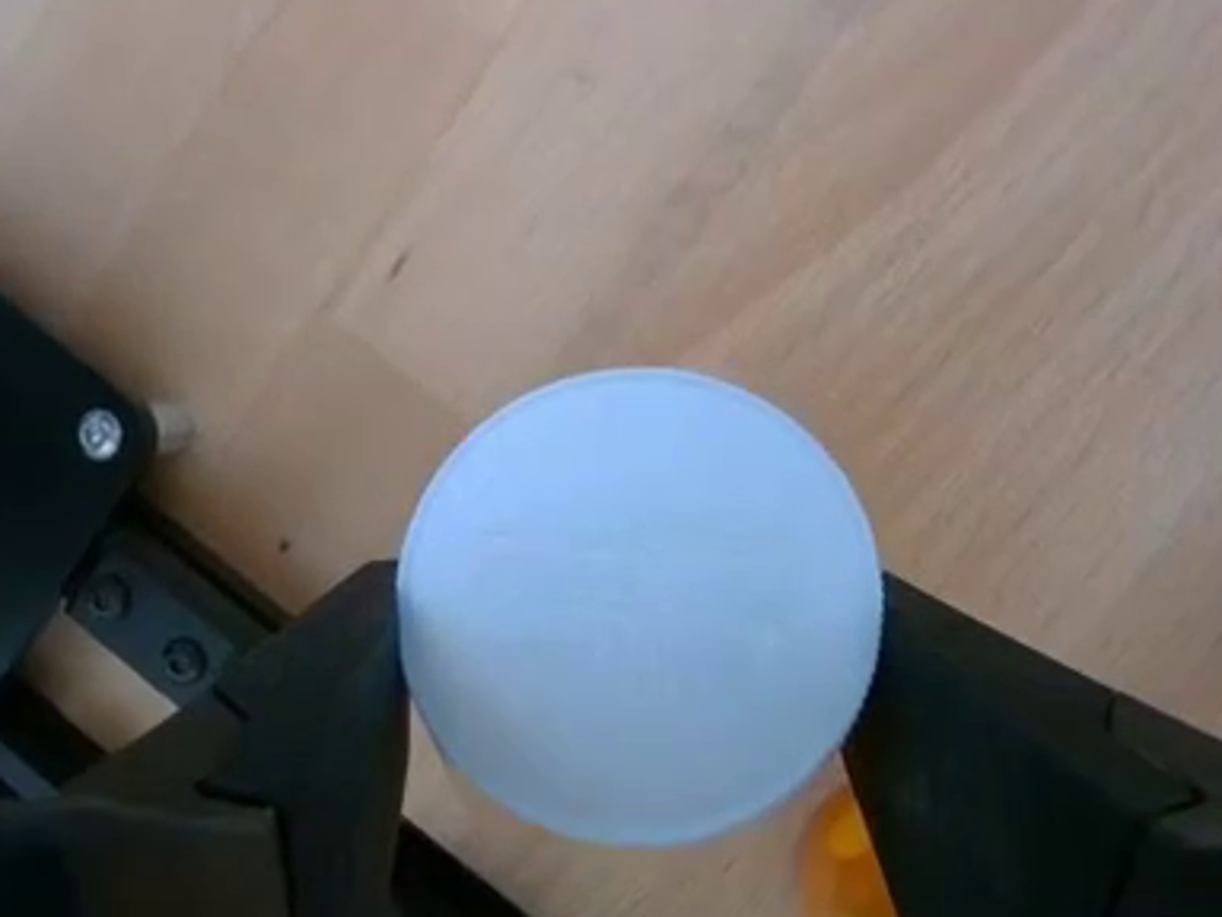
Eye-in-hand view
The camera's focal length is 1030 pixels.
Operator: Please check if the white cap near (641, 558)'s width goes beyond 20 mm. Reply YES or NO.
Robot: YES
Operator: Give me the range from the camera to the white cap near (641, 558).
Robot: 9.4 cm
